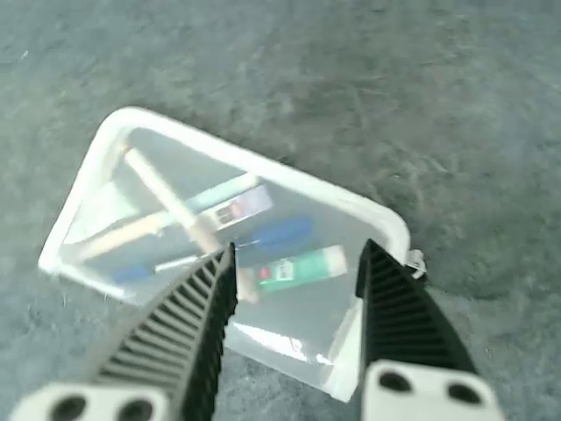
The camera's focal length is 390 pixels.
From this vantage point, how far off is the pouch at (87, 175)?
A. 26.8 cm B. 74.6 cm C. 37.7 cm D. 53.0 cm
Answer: A
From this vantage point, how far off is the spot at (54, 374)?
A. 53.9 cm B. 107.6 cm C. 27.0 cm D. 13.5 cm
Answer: C
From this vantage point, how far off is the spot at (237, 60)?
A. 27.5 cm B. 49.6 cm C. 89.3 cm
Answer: A
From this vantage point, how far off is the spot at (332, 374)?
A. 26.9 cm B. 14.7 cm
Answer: A
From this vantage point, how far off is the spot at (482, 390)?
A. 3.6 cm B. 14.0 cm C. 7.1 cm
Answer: C
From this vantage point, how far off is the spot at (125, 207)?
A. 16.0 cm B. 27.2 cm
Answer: B
